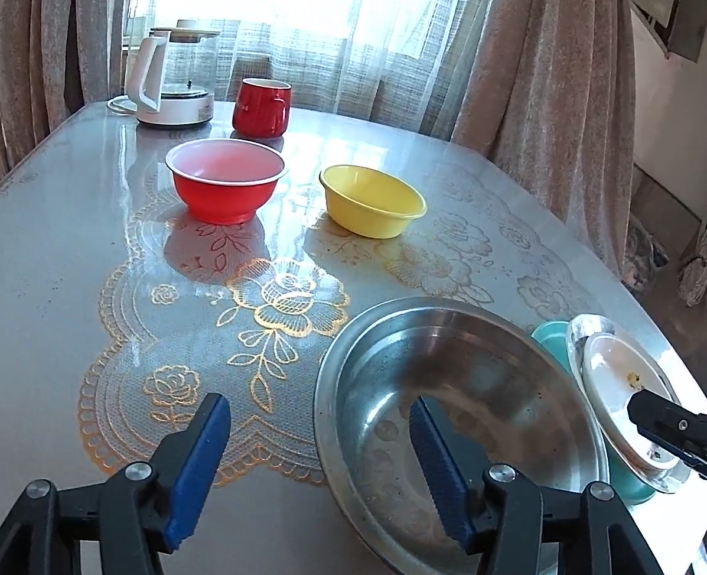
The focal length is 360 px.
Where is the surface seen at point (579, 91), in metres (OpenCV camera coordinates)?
(0.714, -0.607, 0.843)

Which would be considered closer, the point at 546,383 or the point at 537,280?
the point at 546,383

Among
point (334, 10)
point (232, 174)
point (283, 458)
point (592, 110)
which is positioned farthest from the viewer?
point (592, 110)

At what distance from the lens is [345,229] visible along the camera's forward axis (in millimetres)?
371

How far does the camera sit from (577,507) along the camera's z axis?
0.209 ft

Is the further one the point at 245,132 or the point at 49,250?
the point at 245,132

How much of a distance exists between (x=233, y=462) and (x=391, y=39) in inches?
46.07

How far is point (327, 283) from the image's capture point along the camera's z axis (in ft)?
0.964

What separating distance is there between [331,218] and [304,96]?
2.515 feet

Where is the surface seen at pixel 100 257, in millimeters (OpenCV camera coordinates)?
(-201, -27, 239)

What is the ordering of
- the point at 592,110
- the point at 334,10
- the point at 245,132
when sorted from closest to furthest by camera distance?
1. the point at 245,132
2. the point at 334,10
3. the point at 592,110

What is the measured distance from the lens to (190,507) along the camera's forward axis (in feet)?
0.222

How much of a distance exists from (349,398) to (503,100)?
44.18 inches

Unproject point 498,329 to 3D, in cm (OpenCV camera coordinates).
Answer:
(9.5, 2.7, 22.4)

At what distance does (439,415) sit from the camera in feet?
0.339

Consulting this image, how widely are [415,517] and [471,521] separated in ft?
0.408

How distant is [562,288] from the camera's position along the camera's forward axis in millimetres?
438

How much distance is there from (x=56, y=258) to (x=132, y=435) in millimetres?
178

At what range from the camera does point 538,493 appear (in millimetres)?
65

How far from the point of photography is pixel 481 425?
0.724 feet

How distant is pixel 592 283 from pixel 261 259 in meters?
0.507

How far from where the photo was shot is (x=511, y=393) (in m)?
0.218

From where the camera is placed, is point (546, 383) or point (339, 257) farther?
point (339, 257)
